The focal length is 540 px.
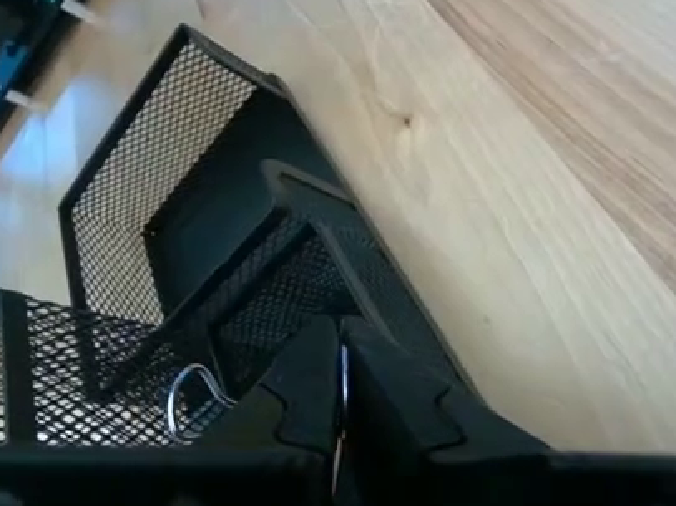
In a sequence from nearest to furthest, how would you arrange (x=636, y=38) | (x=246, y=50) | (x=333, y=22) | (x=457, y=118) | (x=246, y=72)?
1. (x=636, y=38)
2. (x=457, y=118)
3. (x=246, y=72)
4. (x=333, y=22)
5. (x=246, y=50)

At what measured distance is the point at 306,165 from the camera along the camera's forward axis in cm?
22.0

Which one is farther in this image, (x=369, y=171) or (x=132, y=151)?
(x=132, y=151)

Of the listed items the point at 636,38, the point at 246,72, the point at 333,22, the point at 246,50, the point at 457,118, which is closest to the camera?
the point at 636,38

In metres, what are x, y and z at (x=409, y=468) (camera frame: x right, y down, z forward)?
(0.008, 0.026, 0.066)

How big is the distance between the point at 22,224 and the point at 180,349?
1.001ft

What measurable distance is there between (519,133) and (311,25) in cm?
12.5

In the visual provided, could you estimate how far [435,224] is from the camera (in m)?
0.182

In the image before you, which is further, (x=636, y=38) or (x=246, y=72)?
(x=246, y=72)

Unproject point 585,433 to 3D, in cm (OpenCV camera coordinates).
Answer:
(6.1, 4.5, 13.9)

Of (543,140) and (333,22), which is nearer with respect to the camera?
(543,140)

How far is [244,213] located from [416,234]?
0.281 ft

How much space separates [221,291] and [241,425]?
0.133 m

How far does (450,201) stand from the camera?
181 millimetres

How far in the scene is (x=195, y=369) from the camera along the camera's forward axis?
0.618 ft

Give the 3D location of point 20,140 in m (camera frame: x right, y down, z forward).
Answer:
(-0.296, -0.106, 0.474)

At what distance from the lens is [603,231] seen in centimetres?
15.0

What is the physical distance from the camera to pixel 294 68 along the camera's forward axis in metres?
0.250

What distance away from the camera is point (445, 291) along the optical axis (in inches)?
6.78

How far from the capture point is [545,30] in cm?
17.6

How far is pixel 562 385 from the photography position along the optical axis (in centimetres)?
14.6

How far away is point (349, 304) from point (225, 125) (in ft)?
0.404

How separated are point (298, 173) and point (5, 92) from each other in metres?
0.439
